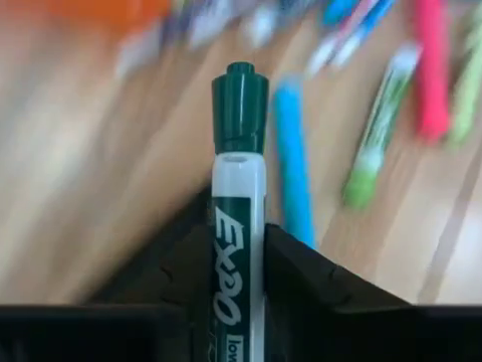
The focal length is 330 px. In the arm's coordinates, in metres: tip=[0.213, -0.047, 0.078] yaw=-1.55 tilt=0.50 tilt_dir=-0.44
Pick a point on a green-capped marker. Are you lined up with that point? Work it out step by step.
Green-capped marker: at (237, 191)
Spot straight below the gripper: (239, 240)
Error right in the picture ≈ -0.007 m
Error up in the picture ≈ 0.015 m
Picture right, in the arm's axes = (cos(yaw), sin(yaw)) = (cos(-1.55), sin(-1.55)) = (0.021, -1.000)
Picture up, in the arm's axes = (-sin(yaw), cos(yaw)) = (1.000, 0.021)
Move = error right × picture right + error up × picture up = -0.007 × (0.021, -1.000) + 0.015 × (1.000, 0.021) = (0.015, 0.007) m
New position = tip + move = (0.213, -0.047) + (0.015, 0.007) = (0.228, -0.040) m
Length of the move = √(0.015² + 0.007²) = 0.017 m
Lined up (within 0.02 m)? 0.017 < 0.02, so yes
